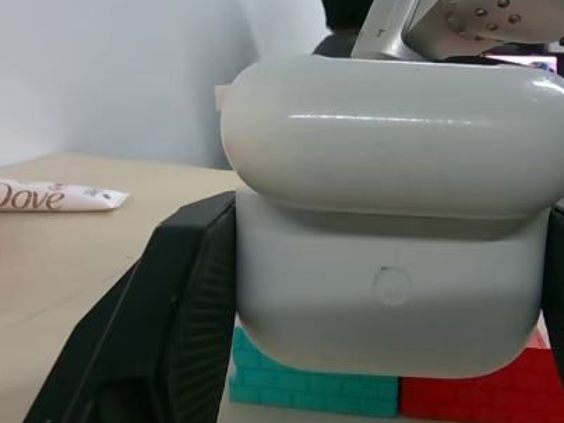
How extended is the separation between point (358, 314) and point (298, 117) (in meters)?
0.032

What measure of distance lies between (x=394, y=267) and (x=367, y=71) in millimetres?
30

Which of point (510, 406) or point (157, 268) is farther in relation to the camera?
point (510, 406)

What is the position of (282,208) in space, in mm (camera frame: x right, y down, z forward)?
(0, -1, 86)

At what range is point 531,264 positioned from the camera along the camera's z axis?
0.270 feet

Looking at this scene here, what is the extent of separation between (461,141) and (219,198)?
0.043 meters

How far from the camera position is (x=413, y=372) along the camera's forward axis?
8.7 centimetres

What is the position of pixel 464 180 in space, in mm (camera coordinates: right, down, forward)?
(25, -4, 74)

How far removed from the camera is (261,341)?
92 millimetres

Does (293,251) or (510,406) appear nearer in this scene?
(293,251)

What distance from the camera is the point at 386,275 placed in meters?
0.084

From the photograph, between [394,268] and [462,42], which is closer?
[394,268]

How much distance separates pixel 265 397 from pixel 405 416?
5.8cm

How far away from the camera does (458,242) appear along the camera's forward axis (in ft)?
0.270

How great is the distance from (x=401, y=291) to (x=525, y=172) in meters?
0.026

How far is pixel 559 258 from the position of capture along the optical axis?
8.2 cm

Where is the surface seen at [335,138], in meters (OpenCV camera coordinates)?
(0.007, -0.010, 0.075)

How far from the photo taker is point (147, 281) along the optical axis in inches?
2.82

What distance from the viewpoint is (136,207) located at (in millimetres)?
564

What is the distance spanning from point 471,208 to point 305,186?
2.4 cm

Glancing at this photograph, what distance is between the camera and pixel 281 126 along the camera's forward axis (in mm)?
77
